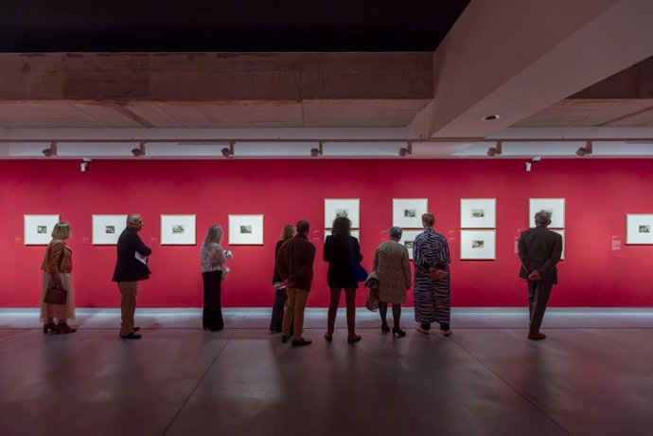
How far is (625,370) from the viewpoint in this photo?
14.4 ft

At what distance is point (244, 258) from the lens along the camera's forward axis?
728 centimetres

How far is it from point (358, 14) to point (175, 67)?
2.39 m

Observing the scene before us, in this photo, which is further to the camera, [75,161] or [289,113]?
[75,161]

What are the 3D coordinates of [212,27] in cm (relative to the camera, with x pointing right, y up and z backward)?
(-129, 214, -408)

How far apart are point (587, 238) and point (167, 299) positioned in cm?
852

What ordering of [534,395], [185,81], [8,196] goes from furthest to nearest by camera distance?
[8,196] > [185,81] > [534,395]

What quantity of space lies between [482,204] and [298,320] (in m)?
4.47

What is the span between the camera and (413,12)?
3834 mm

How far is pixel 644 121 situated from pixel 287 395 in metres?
7.50

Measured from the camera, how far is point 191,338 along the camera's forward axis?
18.3ft

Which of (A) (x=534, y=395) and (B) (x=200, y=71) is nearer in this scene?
(A) (x=534, y=395)

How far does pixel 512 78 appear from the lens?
9.97 feet

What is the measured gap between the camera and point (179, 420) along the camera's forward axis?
3252 millimetres

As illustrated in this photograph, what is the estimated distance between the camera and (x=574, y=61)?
8.86ft

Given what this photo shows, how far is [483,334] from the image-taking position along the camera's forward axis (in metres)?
5.86

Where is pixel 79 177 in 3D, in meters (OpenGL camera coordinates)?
(-4.94, 0.81, -7.24)

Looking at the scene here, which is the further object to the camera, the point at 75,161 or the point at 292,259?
the point at 75,161

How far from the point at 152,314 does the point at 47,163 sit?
367 cm

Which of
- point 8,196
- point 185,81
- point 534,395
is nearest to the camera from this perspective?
point 534,395

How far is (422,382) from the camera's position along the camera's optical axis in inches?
158

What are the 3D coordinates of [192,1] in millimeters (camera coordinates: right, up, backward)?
(-1339, 2162, -3611)

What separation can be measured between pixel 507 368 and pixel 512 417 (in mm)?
1229
